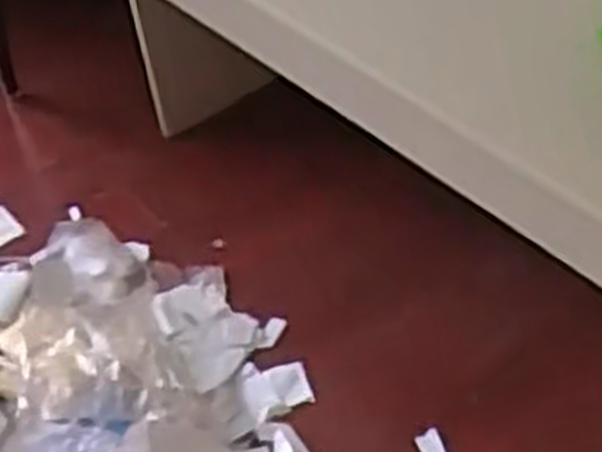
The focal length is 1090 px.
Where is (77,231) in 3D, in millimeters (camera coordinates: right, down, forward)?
(-396, 9, 2003)

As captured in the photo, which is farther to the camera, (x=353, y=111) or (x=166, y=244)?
(x=166, y=244)

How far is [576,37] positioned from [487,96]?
13.7 centimetres

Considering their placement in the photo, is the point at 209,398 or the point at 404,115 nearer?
the point at 404,115

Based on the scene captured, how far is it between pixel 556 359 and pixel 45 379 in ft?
2.539

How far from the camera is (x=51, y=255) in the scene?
1.942m

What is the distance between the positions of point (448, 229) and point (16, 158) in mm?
974

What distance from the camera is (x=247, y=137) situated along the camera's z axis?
2081 mm

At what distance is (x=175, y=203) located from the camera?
2.069 metres

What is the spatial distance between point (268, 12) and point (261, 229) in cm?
46.0

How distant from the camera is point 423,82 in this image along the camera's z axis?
1.459 meters

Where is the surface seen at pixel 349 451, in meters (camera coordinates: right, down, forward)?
(0.075, 0.351, 1.704)

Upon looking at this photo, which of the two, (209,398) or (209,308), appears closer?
(209,398)

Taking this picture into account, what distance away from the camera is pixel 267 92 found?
210.2 centimetres

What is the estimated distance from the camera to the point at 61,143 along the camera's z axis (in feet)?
7.347

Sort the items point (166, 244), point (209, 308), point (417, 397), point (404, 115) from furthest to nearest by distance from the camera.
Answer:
point (166, 244), point (209, 308), point (417, 397), point (404, 115)

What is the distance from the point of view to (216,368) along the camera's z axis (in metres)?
1.795

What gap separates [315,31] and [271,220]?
48.3 cm

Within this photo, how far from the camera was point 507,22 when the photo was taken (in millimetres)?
1452

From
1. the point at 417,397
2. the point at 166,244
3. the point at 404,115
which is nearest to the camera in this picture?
the point at 404,115

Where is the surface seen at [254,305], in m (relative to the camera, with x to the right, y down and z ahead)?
(-0.079, 0.138, 1.910)

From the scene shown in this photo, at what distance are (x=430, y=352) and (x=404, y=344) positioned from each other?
57 mm

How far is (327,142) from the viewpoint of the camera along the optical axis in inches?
77.25
